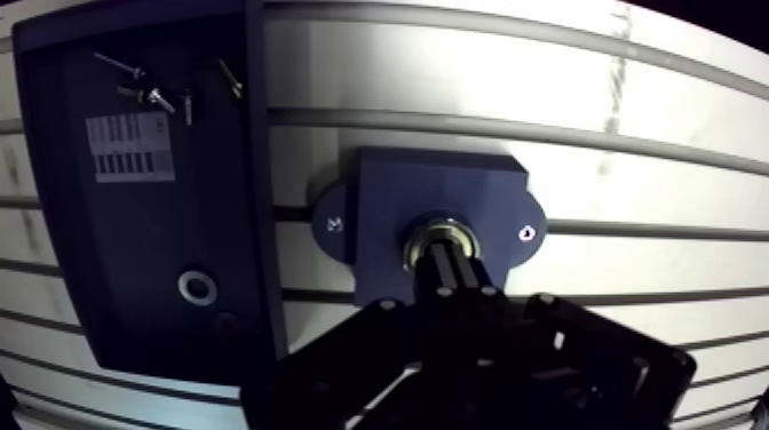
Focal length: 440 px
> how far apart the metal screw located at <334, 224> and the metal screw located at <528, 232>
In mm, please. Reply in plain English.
roughly 98 mm
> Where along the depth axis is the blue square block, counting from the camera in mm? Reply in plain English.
Looks like 188 mm.
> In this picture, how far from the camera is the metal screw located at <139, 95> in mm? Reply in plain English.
Roughly 178 mm.
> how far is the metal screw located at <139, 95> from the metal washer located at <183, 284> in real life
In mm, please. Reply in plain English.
Roughly 106 mm.
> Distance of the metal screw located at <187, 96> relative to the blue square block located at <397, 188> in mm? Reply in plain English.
Around 103 mm, point to point.
